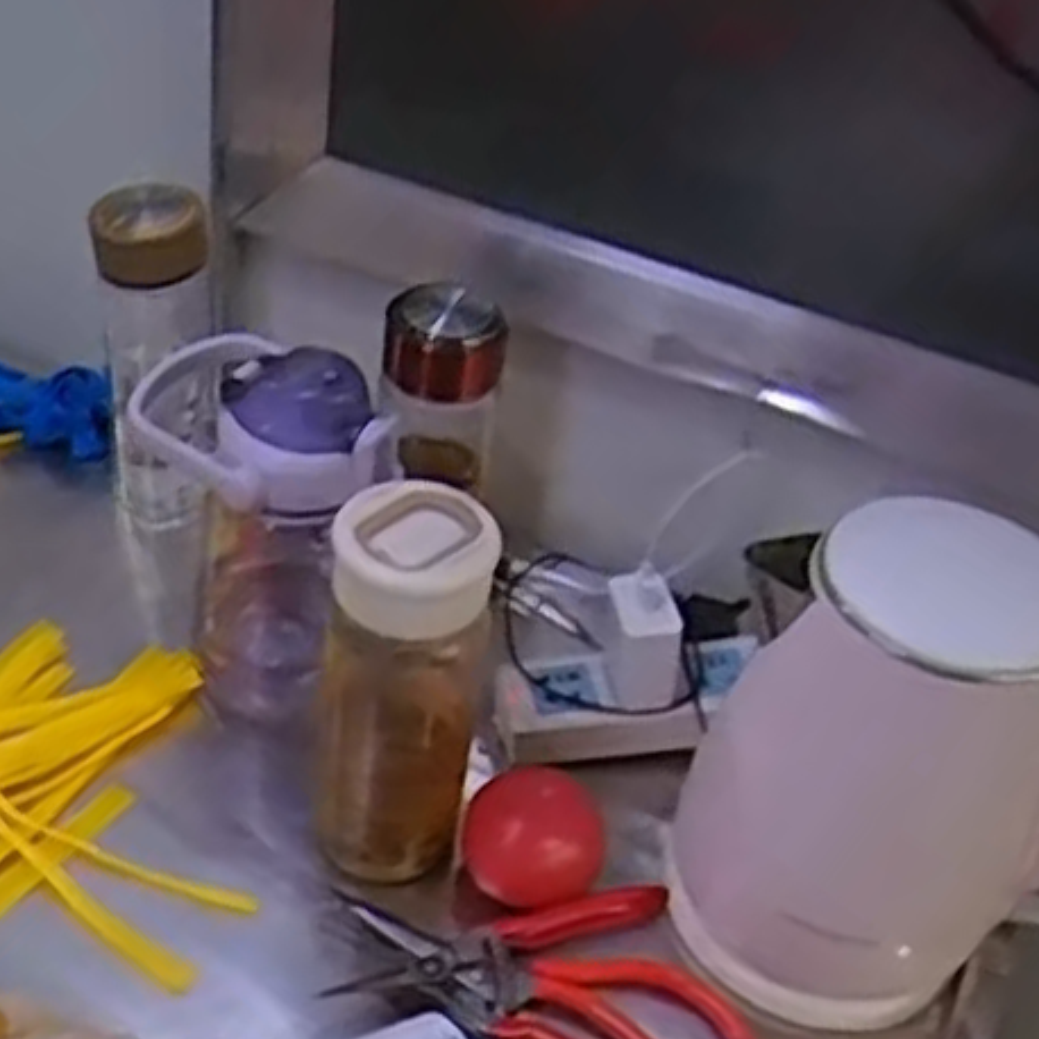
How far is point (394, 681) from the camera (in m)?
0.657
